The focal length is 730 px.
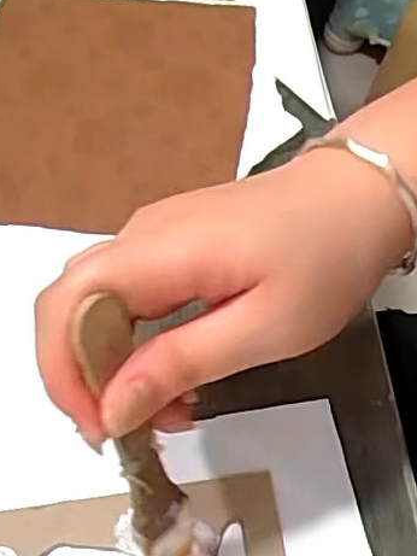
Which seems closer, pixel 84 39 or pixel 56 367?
pixel 56 367

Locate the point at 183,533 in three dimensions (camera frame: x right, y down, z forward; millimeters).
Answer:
(-9, 94, 274)

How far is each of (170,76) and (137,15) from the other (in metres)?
0.086

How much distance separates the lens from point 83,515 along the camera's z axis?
0.309 metres

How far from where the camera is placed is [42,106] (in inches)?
17.78

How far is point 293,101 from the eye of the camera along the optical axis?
18.54 inches

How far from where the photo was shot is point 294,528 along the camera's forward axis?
304 millimetres

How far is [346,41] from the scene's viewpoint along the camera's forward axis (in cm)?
167.5

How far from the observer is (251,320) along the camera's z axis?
0.774ft

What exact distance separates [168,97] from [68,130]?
0.070 metres

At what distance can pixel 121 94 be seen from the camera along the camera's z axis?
1.510ft

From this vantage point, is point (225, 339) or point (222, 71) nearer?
point (225, 339)

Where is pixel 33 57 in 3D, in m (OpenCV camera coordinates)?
(-0.119, -0.150, 0.502)

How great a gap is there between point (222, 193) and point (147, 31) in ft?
0.980

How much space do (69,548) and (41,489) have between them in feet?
0.094

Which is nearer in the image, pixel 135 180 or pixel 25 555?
pixel 25 555

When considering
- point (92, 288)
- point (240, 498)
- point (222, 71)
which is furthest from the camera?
point (222, 71)

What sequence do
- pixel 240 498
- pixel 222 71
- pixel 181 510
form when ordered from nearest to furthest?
pixel 181 510, pixel 240 498, pixel 222 71

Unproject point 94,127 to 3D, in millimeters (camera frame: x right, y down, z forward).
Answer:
(-67, -89, 435)

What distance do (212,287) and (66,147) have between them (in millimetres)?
223

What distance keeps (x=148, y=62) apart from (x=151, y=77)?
18 mm

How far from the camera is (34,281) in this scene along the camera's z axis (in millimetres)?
389

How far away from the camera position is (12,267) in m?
0.396
